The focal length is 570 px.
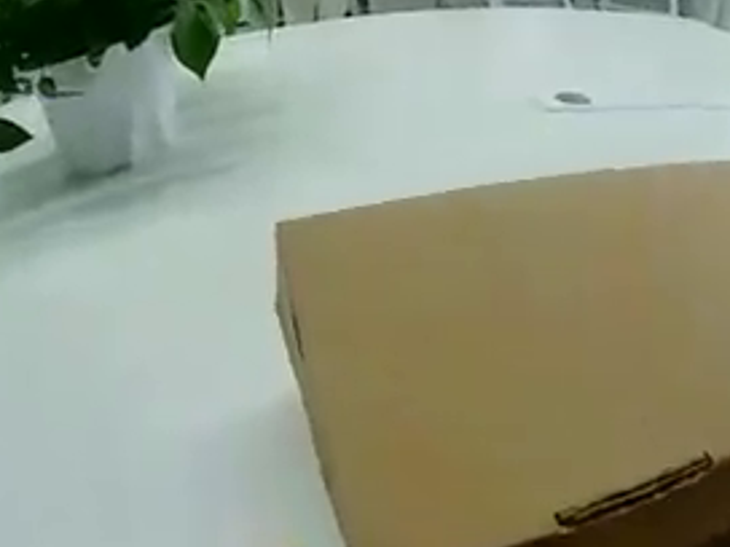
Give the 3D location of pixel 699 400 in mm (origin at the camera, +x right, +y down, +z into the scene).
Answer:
(78, 29, 113)

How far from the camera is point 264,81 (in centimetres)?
70.1

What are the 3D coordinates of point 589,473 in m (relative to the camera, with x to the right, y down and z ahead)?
(0.045, 0.041, 0.103)

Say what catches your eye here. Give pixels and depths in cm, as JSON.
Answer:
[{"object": "white pot", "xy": [114, 113], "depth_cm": 48.7}]

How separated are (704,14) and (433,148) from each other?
3.367m

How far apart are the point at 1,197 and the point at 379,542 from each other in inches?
24.17

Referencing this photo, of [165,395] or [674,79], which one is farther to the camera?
[674,79]

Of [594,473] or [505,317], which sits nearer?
[594,473]

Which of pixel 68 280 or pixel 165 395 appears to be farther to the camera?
pixel 68 280

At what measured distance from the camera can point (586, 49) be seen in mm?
766

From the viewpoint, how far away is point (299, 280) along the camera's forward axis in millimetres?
173

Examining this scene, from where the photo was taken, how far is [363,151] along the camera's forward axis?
490mm

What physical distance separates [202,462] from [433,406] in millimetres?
161

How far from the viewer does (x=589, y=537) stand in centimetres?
9.7

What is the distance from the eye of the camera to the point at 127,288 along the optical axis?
0.362 meters

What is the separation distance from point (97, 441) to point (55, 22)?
325 millimetres

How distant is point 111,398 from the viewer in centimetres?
28.3

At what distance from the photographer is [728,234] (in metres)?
0.172
